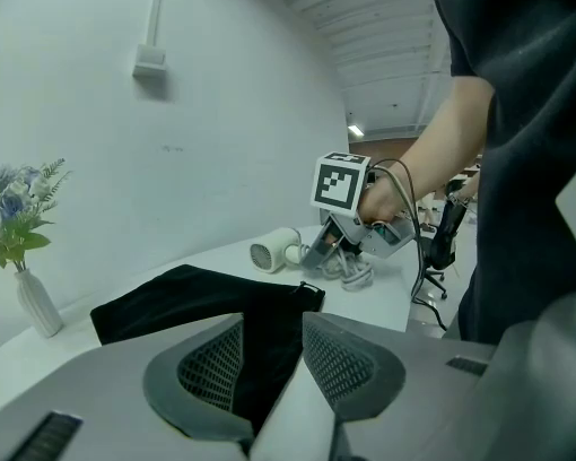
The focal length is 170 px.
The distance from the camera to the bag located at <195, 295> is 10.3 in.
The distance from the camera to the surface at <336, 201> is 8.5 in.
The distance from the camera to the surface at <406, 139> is 168.7 in.
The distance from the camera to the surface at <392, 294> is 9.6 in.
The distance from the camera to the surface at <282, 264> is 14.7 in.
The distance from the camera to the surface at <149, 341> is 2.2 in.
